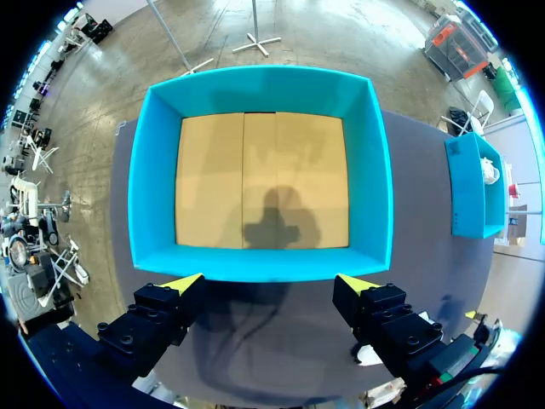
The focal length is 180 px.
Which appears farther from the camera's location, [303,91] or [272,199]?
[272,199]

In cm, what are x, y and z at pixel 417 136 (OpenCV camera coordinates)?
(40.8, -20.0, 34.6)

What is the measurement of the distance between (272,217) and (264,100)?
22.5 cm

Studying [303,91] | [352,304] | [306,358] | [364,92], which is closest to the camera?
[352,304]

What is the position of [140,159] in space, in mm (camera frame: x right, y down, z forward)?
(-202, -75, 217)

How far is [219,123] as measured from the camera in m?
0.336

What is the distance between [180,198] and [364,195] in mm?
348

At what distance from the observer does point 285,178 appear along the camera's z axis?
1.109ft

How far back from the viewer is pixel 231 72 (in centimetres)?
21.1

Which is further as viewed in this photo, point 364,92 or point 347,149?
point 347,149

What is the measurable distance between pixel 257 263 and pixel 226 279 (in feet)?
0.198

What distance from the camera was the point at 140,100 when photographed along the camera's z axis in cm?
107.0

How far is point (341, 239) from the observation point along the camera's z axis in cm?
33.8

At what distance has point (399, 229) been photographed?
0.345 meters

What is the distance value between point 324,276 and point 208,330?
33.1 centimetres

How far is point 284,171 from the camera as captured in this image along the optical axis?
0.338 meters

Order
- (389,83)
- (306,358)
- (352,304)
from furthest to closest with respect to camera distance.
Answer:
(389,83) → (306,358) → (352,304)

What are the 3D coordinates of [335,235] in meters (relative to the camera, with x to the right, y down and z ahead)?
(0.128, 0.053, 0.338)

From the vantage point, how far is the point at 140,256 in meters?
0.215

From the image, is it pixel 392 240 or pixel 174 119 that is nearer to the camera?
pixel 174 119

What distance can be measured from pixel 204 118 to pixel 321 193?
11.53 inches

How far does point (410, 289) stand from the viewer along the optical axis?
1.135 feet

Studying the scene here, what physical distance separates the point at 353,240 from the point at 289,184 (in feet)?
0.542
